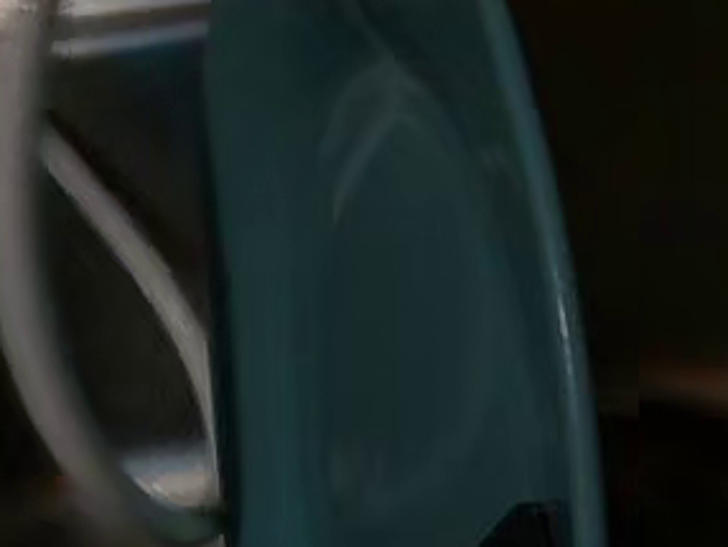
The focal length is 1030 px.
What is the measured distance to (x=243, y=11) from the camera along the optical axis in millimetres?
193

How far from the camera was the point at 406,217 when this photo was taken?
15.9 centimetres

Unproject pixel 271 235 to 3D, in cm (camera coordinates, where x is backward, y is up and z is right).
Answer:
(-21.0, 0.7, -1.8)

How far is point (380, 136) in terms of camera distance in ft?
0.540

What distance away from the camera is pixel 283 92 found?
0.630 feet

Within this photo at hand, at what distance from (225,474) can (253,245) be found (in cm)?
5.5

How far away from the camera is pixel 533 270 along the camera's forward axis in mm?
78

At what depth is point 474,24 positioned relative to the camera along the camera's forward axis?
86mm

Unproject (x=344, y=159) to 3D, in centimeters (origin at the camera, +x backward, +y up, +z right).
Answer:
(-17.9, 1.9, -0.3)

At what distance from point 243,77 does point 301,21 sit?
29 millimetres

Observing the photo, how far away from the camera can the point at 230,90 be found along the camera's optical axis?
209mm

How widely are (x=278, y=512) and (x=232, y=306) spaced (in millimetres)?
45

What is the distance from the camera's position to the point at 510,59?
8.0 cm

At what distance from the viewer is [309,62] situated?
18.1 cm

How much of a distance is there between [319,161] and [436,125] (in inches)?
1.83

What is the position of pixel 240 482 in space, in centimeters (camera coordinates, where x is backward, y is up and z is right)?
(-23.0, -4.6, -2.7)
